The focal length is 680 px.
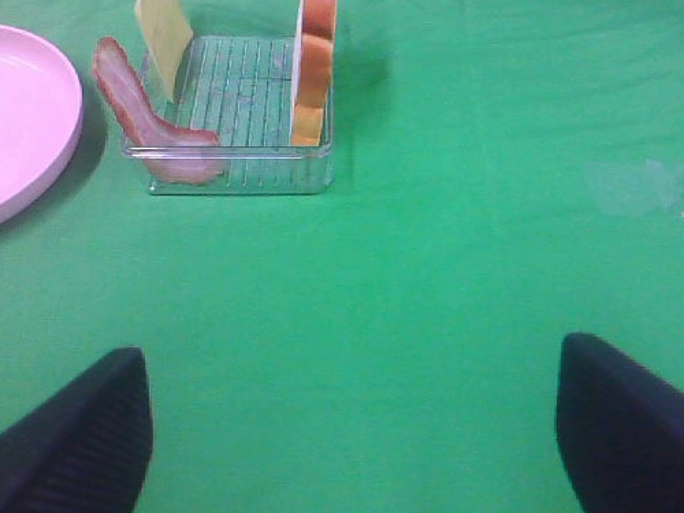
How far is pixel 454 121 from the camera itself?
0.500m

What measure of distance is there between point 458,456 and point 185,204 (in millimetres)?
233

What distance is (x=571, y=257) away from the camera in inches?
16.92

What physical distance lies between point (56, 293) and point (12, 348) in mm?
39

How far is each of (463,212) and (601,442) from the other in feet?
1.154

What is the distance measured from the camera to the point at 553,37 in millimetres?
559

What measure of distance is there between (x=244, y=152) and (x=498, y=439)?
22.9cm

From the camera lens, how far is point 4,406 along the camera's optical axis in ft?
1.222

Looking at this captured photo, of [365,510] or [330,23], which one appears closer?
[365,510]

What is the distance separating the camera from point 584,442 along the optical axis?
111mm

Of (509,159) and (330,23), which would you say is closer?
(330,23)

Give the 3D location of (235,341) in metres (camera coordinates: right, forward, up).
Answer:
(-0.060, 0.395, -0.048)

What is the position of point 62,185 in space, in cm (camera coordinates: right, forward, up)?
(-18.8, 46.2, 4.8)

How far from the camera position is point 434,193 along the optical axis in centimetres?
46.0

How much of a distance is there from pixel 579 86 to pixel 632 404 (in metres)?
0.477

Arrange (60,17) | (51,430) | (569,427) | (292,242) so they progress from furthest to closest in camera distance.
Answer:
1. (60,17)
2. (292,242)
3. (569,427)
4. (51,430)

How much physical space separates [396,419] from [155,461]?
4.91 inches

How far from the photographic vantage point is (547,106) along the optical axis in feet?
1.676

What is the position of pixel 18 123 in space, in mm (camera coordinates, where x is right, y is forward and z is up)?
(-227, 480, 93)

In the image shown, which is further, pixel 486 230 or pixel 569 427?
pixel 486 230

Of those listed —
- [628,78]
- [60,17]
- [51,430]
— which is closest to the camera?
[51,430]

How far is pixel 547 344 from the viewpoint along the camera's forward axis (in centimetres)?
39.5

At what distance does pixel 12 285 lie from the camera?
416 millimetres
